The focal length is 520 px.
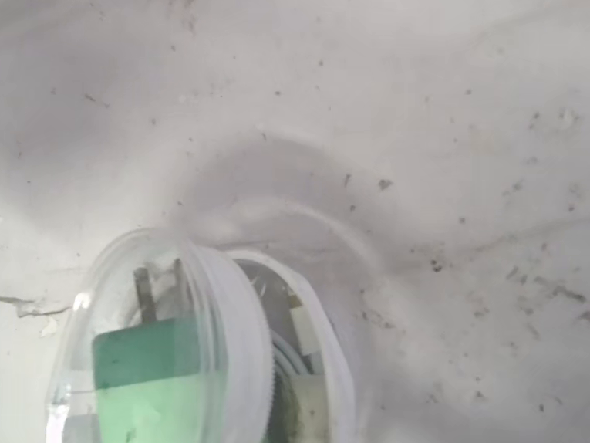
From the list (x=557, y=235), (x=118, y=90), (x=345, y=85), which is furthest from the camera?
(x=118, y=90)

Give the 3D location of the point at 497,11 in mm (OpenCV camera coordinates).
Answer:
(49, -48, 144)

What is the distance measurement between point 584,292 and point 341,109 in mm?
75

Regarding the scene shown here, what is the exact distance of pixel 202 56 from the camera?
7.07 inches

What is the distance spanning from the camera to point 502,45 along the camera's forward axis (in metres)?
0.14

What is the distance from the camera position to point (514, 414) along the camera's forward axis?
12.8 centimetres

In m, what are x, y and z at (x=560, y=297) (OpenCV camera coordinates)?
(0.059, 0.017, 0.128)

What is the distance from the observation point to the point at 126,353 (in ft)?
0.42

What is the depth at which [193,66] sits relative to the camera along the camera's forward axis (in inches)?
7.11

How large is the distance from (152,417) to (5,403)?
114 mm

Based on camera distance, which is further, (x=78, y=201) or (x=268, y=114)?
(x=78, y=201)

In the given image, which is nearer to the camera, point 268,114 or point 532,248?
point 532,248

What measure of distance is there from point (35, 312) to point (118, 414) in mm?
92

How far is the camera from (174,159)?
178 mm

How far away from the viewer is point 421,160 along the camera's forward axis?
14.5 cm

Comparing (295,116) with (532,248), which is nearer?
(532,248)

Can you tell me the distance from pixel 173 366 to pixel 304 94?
85 millimetres

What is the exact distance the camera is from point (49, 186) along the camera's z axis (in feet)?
0.66

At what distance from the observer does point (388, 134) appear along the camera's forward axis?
150mm

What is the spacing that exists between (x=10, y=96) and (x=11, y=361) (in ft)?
0.36

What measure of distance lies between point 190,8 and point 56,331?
0.12 meters

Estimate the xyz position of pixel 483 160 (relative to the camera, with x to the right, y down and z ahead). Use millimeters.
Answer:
(45, -14, 140)

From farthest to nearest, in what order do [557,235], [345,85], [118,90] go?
[118,90] → [345,85] → [557,235]
